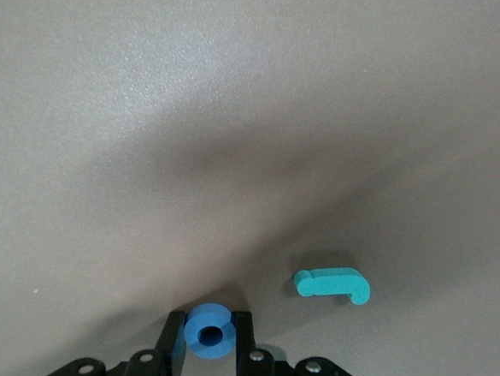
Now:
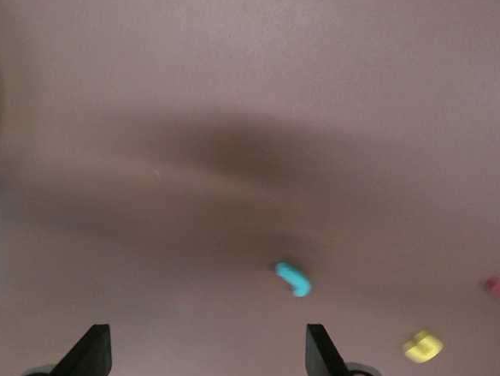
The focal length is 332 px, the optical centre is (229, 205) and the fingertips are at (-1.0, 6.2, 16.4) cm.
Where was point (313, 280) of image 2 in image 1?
[365, 271]
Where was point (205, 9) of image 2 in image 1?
out of view
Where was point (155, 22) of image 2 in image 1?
out of view
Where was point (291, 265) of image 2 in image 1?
[314, 268]
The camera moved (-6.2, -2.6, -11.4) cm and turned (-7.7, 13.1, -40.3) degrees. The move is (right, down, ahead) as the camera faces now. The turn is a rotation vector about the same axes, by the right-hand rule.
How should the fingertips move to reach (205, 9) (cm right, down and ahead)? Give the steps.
Same point in image 1: out of view, so can't triangulate
Estimated depth ≈ 20.0 cm
Right of the camera = (x − centre x) × depth ÷ focal length = (205 − 229) × 20.0 ÷ 332 = -1.4 cm
Down from the camera = (y − centre y) × depth ÷ focal length = (9 − 205) × 20.0 ÷ 332 = -11.8 cm
From the fingertips = (right, down, depth) − fingertips = (-1.4, -11.8, 20.0) − (-1.0, 6.2, 16.4) = (-0.4, -18.0, 3.6) cm
If I closed now, would that point be between the fingertips? no
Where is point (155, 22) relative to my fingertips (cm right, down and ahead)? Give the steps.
Same point in image 1: out of view, so can't triangulate
Estimated depth ≈ 20.4 cm
Right of the camera = (x − centre x) × depth ÷ focal length = (155 − 229) × 20.4 ÷ 332 = -4.5 cm
Down from the camera = (y − centre y) × depth ÷ focal length = (22 − 205) × 20.4 ÷ 332 = -11.2 cm
From the fingertips = (right, down, depth) − fingertips = (-4.5, -11.2, 20.4) − (-1.0, 6.2, 16.4) = (-3.5, -17.4, 4.0) cm
If I closed now, would that point be between the fingertips? no
